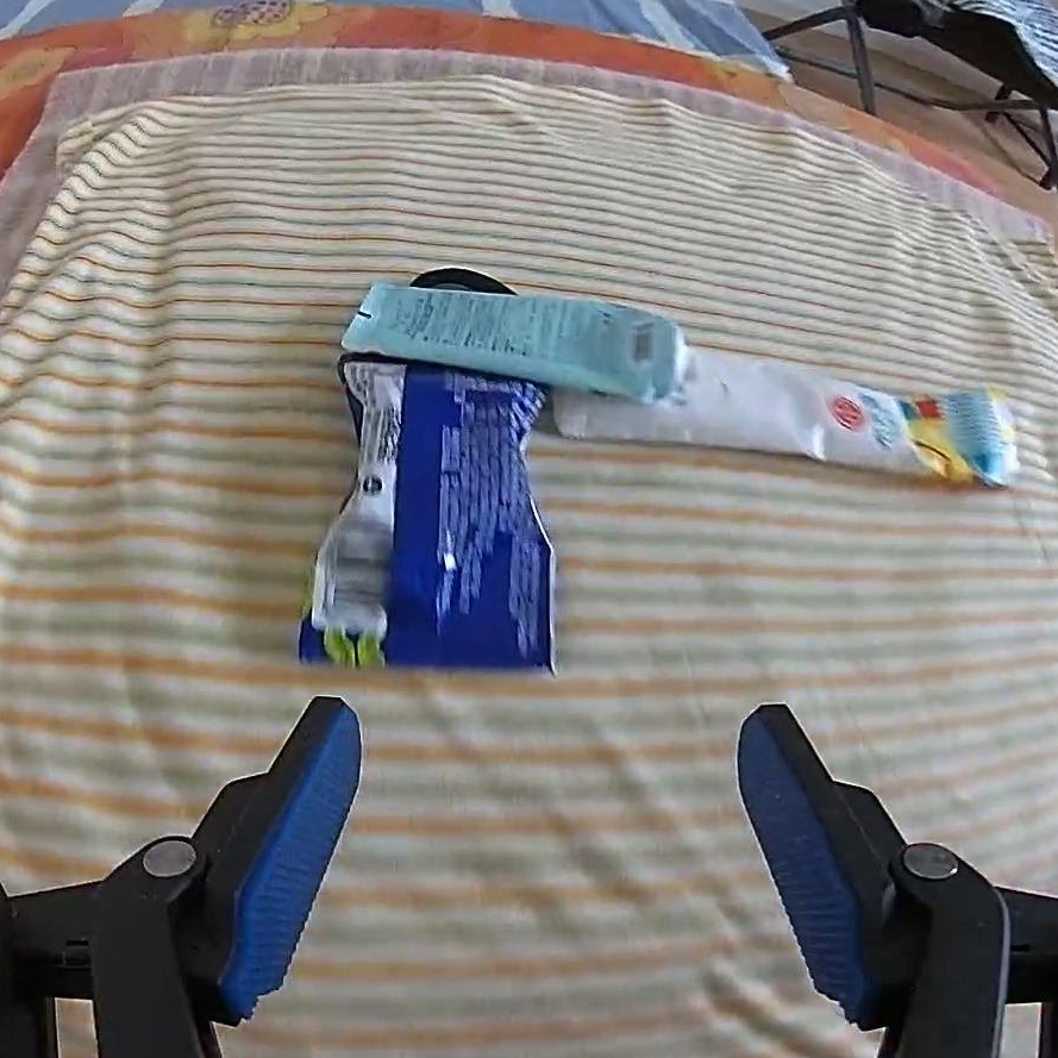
<question>With respect to the dark blue wrapper, is the striped yellow towel at pixel <661, 849> on the right or the left as seen in the photo?
(a) right (b) left</question>
<answer>(a)</answer>
<question>Vertically in the frame, which direction is the dark blue wrapper from the pale teal packet: down or up?
(a) down (b) up</question>
<answer>(a)</answer>
<question>On the screen, which way vertically is the striped yellow towel at pixel <661, 849> from the dark blue wrapper? Up or down?
(a) up (b) down</question>
<answer>(b)</answer>
